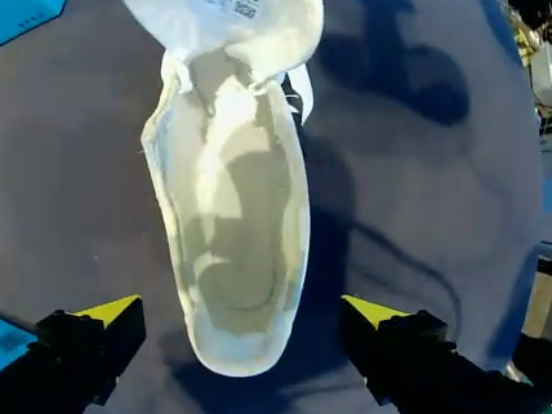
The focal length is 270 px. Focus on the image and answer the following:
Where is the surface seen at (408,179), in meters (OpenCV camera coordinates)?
(0.120, -0.023, 0.226)

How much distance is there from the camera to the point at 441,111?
0.226m

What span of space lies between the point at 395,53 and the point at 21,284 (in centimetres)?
48.6

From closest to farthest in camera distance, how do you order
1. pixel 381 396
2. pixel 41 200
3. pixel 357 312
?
pixel 381 396, pixel 357 312, pixel 41 200

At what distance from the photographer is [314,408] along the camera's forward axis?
9.13 inches

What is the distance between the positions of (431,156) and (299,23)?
20.7cm

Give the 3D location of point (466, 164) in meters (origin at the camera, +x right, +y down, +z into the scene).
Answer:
(0.198, -0.041, 0.230)

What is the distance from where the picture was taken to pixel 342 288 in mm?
227

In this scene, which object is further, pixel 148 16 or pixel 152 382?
pixel 152 382

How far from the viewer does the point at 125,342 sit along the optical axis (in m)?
0.078

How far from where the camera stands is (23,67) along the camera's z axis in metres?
0.195

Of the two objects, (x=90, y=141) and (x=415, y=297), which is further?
(x=415, y=297)

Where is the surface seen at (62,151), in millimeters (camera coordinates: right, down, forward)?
(-210, -54, 206)

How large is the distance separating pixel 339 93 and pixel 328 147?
0.167 feet

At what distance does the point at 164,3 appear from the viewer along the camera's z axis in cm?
7.6

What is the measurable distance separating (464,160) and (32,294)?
495mm

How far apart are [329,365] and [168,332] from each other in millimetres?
156

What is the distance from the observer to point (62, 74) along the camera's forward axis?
20.2cm

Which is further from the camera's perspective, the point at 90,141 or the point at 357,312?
the point at 90,141

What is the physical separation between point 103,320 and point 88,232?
187mm

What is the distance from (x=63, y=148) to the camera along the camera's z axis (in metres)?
0.206

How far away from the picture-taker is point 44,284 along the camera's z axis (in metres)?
0.209

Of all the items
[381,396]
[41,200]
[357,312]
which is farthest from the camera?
[41,200]
